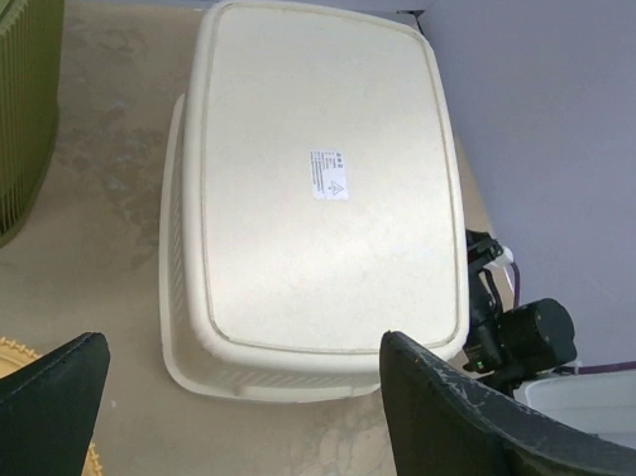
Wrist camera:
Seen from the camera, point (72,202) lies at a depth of 56.1 centimetres.
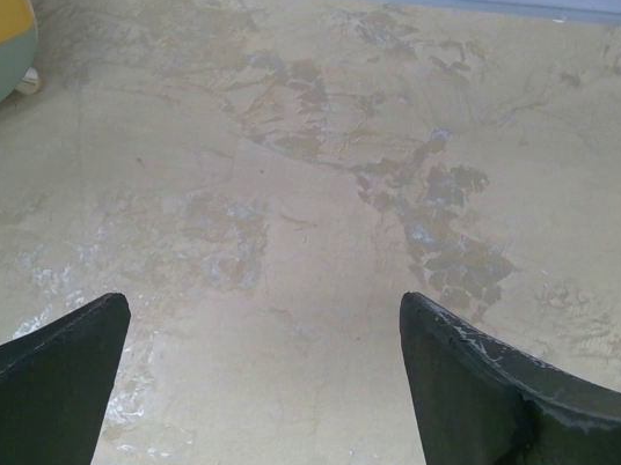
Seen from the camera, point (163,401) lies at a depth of 39.4 centimetres.
